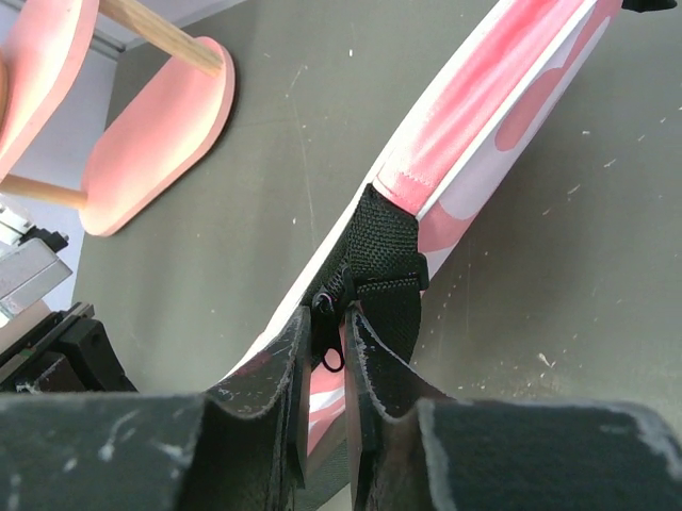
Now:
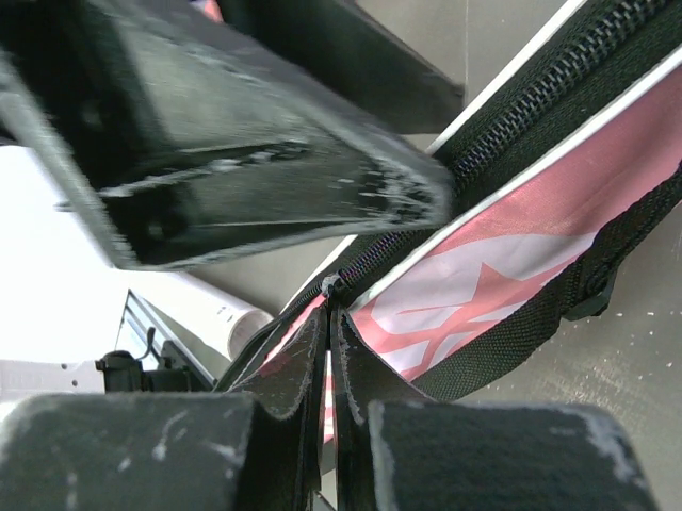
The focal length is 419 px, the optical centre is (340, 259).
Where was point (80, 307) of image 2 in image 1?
out of view
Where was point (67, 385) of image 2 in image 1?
out of view
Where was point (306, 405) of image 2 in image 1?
on the gripper
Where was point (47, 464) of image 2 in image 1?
on the gripper
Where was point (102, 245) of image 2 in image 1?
out of view
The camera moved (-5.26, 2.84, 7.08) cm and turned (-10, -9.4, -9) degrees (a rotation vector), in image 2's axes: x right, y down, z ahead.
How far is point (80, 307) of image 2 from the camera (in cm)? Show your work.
Match in image 1: out of view, so can't triangulate
Depth ≈ 77.1 cm
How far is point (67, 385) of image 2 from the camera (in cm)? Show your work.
Match in image 1: out of view, so can't triangulate
Depth ≈ 46.4 cm
